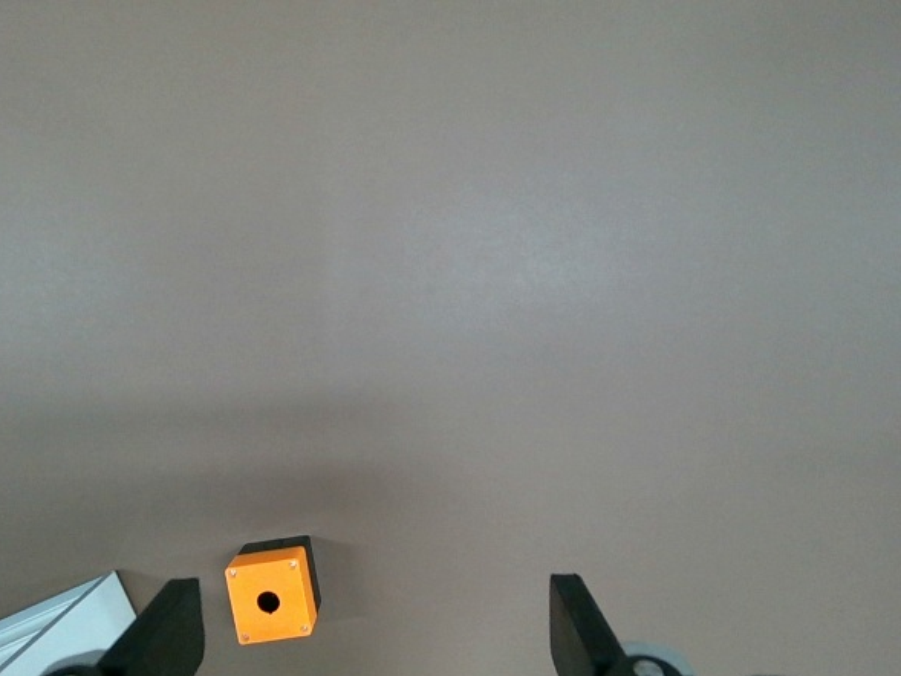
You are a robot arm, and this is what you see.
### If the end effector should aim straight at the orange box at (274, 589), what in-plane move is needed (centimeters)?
12.1 centimetres left and 19.7 centimetres down in the gripper's frame.

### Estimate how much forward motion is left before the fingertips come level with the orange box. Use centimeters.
Estimated 38.3 centimetres.

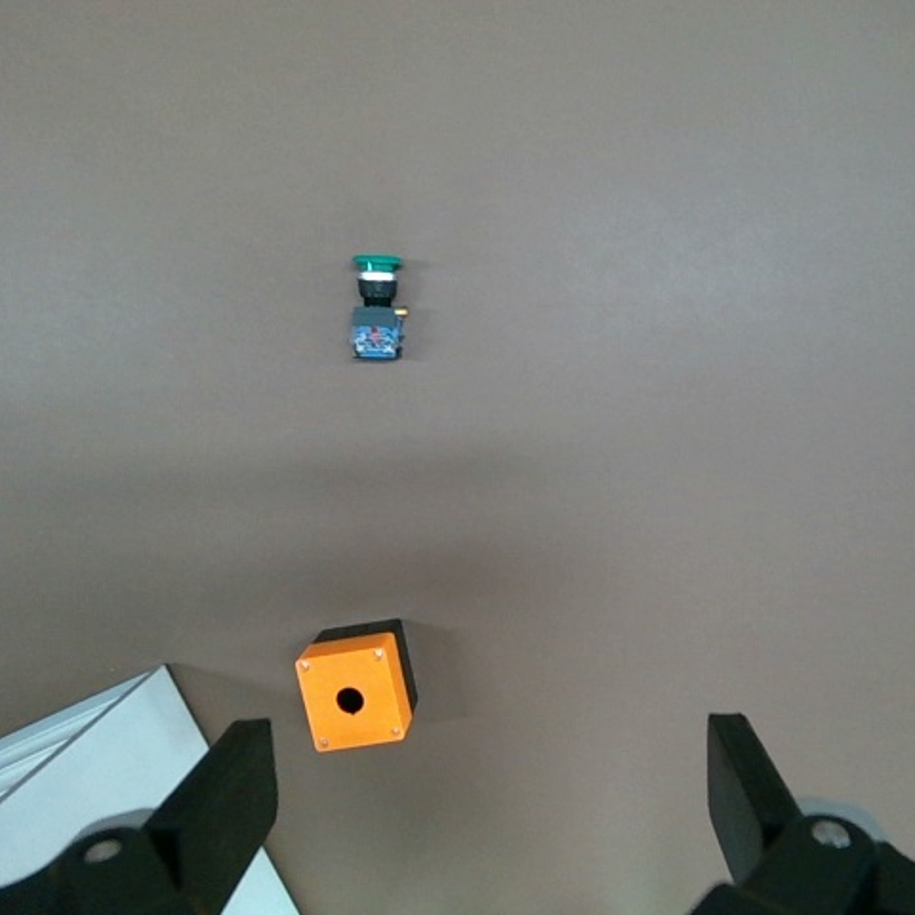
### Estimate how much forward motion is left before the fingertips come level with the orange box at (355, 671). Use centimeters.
Estimated 39.3 centimetres.

